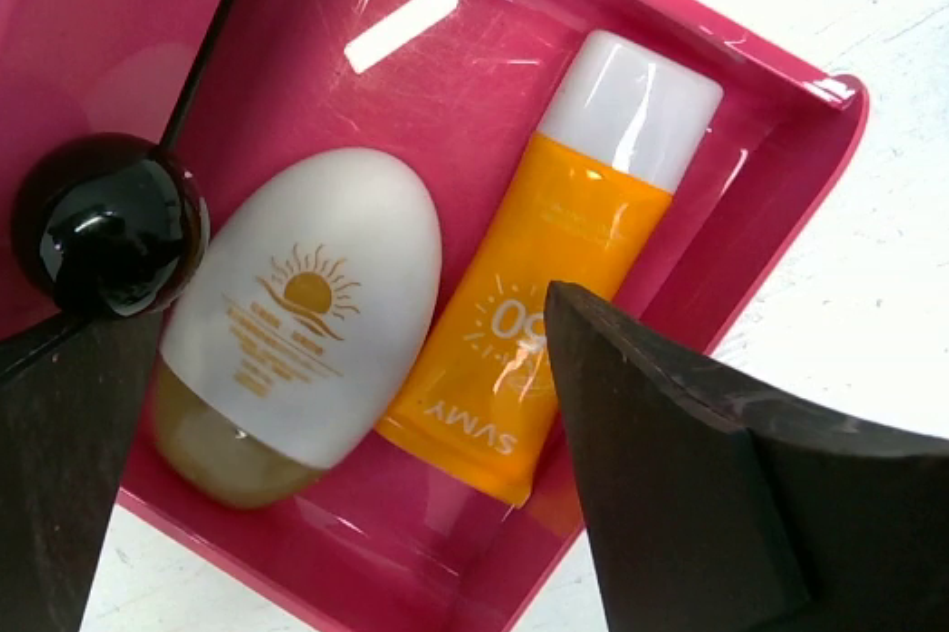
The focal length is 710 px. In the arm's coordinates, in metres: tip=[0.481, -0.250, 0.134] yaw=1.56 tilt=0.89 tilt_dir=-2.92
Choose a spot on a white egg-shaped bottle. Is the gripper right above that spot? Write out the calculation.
White egg-shaped bottle: pixel (306, 301)
Going straight down, the gripper lands at: (379, 283)
Error right in the picture ~ -0.018 m
Error up in the picture ~ -0.004 m
Picture right, in the arm's axes = (cos(yaw), sin(yaw)) = (cos(1.56), sin(1.56)) = (0.011, 1.000)
Picture up, in the arm's axes = (-sin(yaw), cos(yaw)) = (-1.000, 0.011)
Move = error right * picture right + error up * picture up = -0.018 * (0.011, 1.000) + (-0.004) * (-1.000, 0.011) = (0.004, -0.018) m
New position = tip + move = (0.481, -0.250) + (0.004, -0.018) = (0.485, -0.268) m
Distance to move = sqrt(0.004**2 + (-0.018)**2) = 0.018 m
Lined up (within 0.02 m)? 0.018 < 0.02, so yes
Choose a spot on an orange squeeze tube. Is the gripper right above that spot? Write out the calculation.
Orange squeeze tube: pixel (569, 229)
Going straight down, the gripper lands at: (379, 283)
Error right in the picture ~ 0.044 m
Error up in the picture ~ 0.013 m
Picture right, in the arm's axes = (cos(yaw), sin(yaw)) = (cos(1.56), sin(1.56)) = (0.011, 1.000)
Picture up, in the arm's axes = (-sin(yaw), cos(yaw)) = (-1.000, 0.011)
Move = error right * picture right + error up * picture up = 0.044 * (0.011, 1.000) + 0.013 * (-1.000, 0.011) = (-0.013, 0.044) m
New position = tip + move = (0.481, -0.250) + (-0.013, 0.044) = (0.468, -0.206) m
Distance to move = sqrt((-0.013)**2 + 0.044**2) = 0.046 m
Lined up (within 0.02 m)? 0.046 >= 0.02, so no
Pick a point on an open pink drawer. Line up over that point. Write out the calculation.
Open pink drawer: pixel (352, 11)
Going straight down, the gripper lands at: (379, 283)
Error right in the picture ~ -0.011 m
Error up in the picture ~ 0.069 m
Picture right, in the arm's axes = (cos(yaw), sin(yaw)) = (cos(1.56), sin(1.56)) = (0.011, 1.000)
Picture up, in the arm's axes = (-sin(yaw), cos(yaw)) = (-1.000, 0.011)
Move = error right * picture right + error up * picture up = -0.011 * (0.011, 1.000) + 0.069 * (-1.000, 0.011) = (-0.069, -0.010) m
New position = tip + move = (0.481, -0.250) + (-0.069, -0.010) = (0.412, -0.260) m
Distance to move = sqrt((-0.069)**2 + (-0.010)**2) = 0.070 m
Lined up before moving (within 0.02 m)? 0.070 >= 0.02, so no
